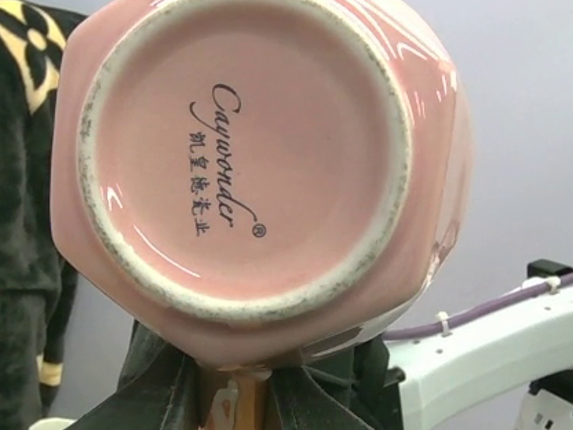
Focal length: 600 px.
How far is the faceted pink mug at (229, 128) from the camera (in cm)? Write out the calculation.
True size ≈ 6.3 cm
Endpoints: (90, 18), (426, 284)
Apparent size = sqrt((426 - 90)^2 + (284 - 18)^2) = 429 px
Distance = focal length * true size / apparent size = 600 * 6.3 / 429 = 8.8 cm
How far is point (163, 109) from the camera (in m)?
0.085
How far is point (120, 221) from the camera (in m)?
0.088
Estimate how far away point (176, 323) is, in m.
0.094
